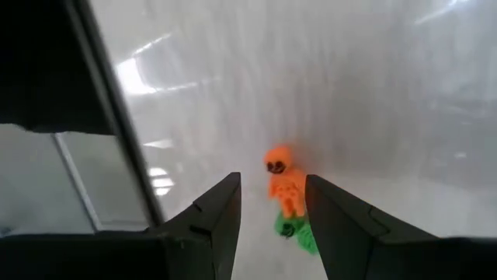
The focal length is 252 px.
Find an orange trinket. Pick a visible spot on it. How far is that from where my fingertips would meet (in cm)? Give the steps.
Where the fingertips would meet: pixel (273, 184), depth ≈ 10.9 cm
Orange trinket: pixel (284, 185), depth ≈ 12.1 cm
Forward = object depth − fingertip depth = 12.1 − 10.9 = 1.2 cm
Right of the fingertips ≈ 0.6 cm
Down from the fingertips ≈ 0.3 cm
Distance = √(forward² + right² + down²) = √(1.2² + 0.6² + 0.3²) = 1.4 cm
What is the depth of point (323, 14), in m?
0.097
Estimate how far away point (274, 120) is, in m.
0.117
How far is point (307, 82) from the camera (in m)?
0.107
